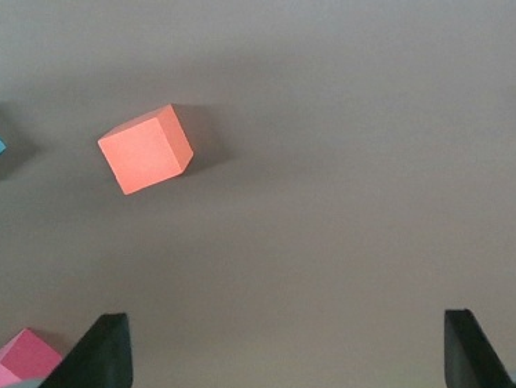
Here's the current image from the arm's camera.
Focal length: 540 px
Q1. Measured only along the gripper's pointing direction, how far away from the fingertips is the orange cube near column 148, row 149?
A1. 34.0 cm

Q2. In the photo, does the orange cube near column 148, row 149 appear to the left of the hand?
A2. yes

